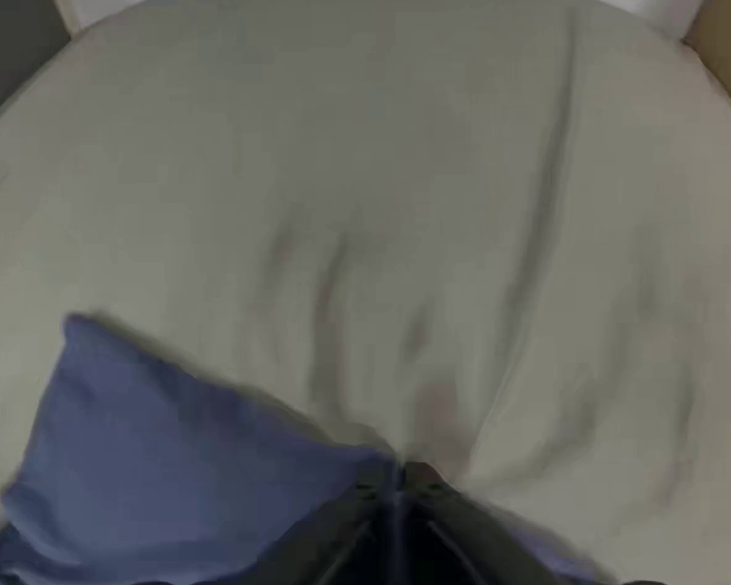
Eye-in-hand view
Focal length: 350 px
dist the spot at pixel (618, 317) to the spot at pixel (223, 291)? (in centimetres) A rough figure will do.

I get 19 cm.

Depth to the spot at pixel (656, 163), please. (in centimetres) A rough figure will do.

19 cm or so.

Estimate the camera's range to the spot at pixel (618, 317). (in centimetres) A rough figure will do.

Estimated at 14 cm.

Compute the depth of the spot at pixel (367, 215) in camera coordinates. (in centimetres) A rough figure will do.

It's roughly 17 cm from the lens.

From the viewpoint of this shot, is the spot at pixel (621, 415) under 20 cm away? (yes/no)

yes

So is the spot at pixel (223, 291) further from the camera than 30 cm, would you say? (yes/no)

no

